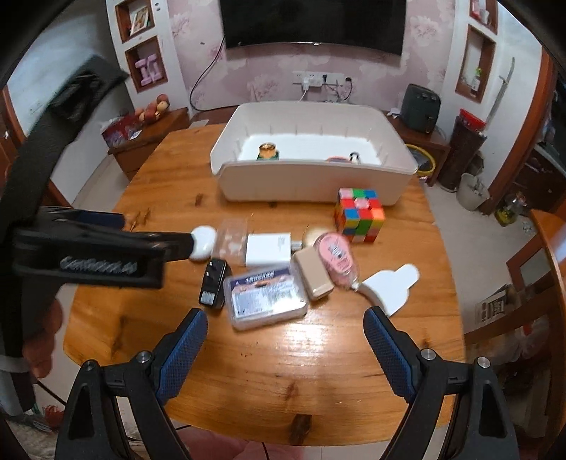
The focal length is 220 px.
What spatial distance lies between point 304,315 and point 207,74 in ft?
5.157

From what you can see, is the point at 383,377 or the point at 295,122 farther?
the point at 295,122

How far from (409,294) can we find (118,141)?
1554 millimetres

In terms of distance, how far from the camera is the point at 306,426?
18.0cm

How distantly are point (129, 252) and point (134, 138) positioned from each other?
4.505 ft

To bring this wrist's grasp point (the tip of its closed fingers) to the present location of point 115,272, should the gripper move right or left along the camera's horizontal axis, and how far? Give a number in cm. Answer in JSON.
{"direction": "left", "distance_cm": 8.1}

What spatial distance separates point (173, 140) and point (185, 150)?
0.334ft

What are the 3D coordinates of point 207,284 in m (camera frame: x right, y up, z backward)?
(-0.092, -0.040, -0.241)

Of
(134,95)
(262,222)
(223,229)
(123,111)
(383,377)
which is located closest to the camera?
(383,377)

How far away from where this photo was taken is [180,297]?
10.40 inches

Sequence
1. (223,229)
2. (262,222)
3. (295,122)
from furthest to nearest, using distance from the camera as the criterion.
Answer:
1. (295,122)
2. (262,222)
3. (223,229)

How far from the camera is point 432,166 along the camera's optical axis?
969 mm

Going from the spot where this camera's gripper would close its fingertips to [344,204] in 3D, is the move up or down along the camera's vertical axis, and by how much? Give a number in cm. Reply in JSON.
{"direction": "up", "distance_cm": 9.5}

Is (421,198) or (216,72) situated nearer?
(421,198)

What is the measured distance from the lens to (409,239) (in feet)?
0.984

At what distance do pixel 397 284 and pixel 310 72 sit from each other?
141.9cm

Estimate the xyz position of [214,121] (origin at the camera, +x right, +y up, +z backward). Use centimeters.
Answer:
(-45.3, 81.4, -115.3)

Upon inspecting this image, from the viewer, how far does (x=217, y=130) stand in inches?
19.55

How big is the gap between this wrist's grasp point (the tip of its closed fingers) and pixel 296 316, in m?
0.121

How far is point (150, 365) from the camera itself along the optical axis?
2.55 inches

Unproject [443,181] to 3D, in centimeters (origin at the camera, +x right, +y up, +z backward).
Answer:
(115.8, 50.6, -124.2)

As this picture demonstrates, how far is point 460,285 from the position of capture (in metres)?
0.907

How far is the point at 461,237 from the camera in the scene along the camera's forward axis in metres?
1.062

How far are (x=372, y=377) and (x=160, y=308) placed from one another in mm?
282

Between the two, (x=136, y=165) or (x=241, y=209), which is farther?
(x=136, y=165)

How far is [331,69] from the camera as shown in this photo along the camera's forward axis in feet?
3.312

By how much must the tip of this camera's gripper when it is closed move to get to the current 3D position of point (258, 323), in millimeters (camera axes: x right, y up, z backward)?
(-32, -43, -99)
